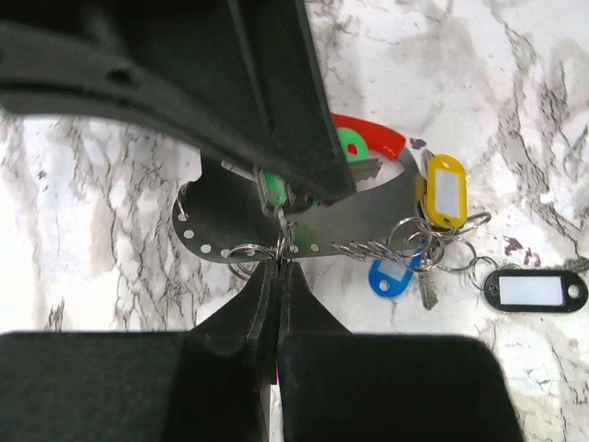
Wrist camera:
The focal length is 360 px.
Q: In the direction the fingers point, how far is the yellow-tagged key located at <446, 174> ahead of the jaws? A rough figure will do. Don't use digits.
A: Seven centimetres
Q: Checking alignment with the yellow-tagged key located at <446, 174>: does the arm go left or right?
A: Right
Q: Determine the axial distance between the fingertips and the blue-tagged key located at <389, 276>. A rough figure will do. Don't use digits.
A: Three centimetres
